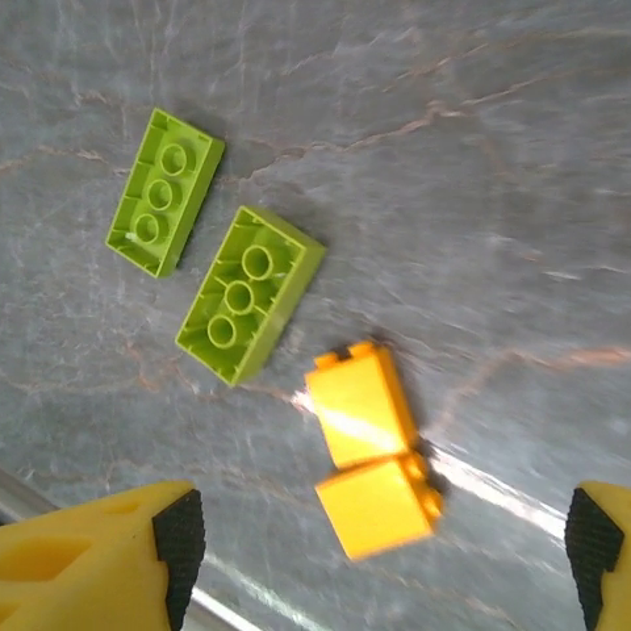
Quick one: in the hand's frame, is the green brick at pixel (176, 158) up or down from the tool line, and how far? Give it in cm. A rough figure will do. up 4 centimeters
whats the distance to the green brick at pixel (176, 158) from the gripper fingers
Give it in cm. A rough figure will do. roughly 18 centimeters
